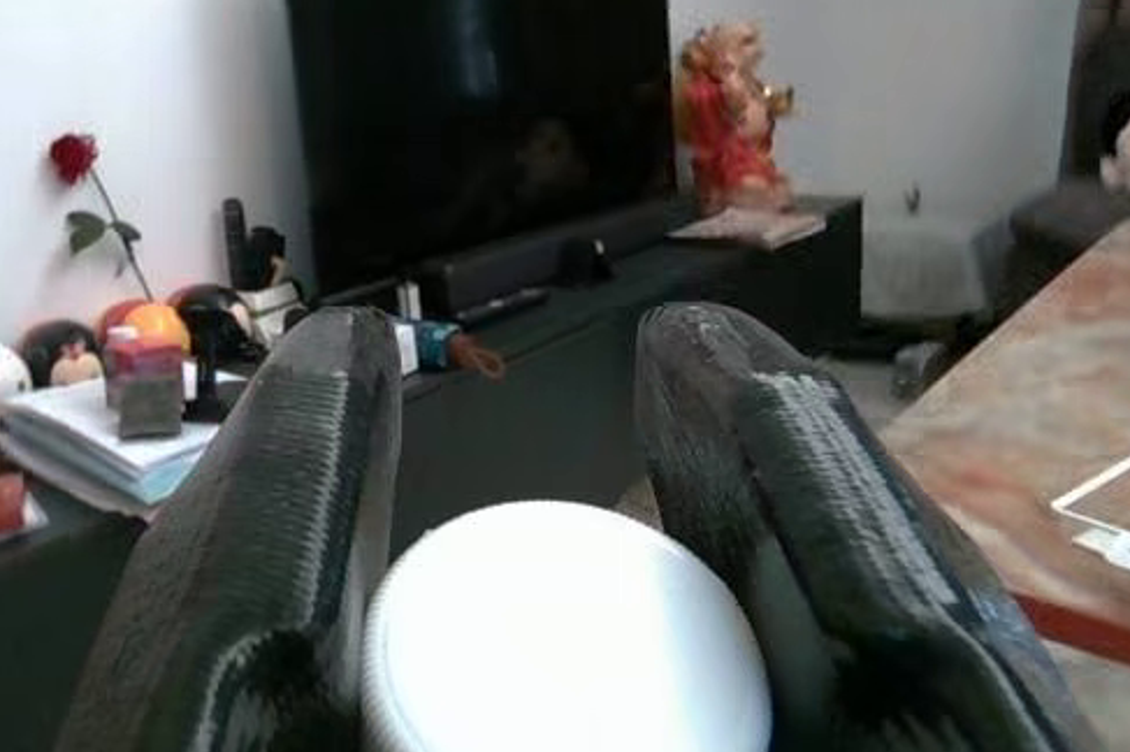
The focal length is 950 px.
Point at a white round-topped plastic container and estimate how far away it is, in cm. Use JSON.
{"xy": [567, 674], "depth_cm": 6.2}
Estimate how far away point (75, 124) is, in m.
1.262
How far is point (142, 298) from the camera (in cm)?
134.5
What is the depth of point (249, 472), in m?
0.064
